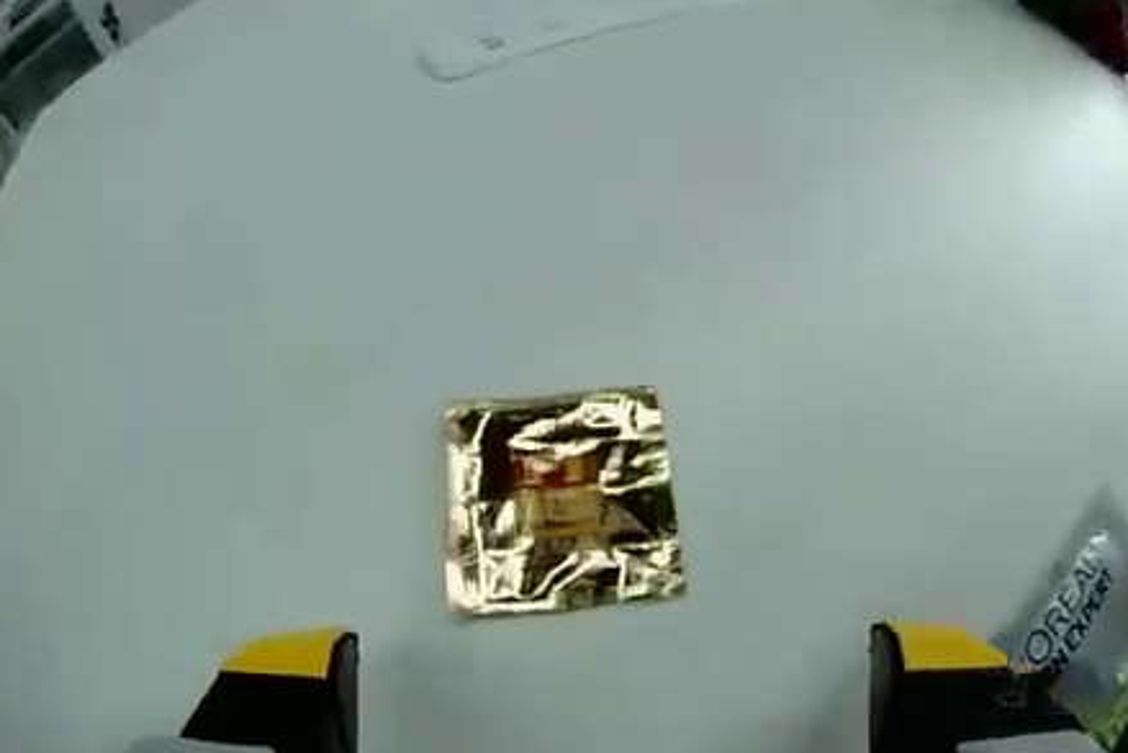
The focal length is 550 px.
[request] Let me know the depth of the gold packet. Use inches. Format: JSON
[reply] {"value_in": 5.9}
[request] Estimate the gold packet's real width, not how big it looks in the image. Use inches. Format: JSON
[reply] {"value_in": 2.4}
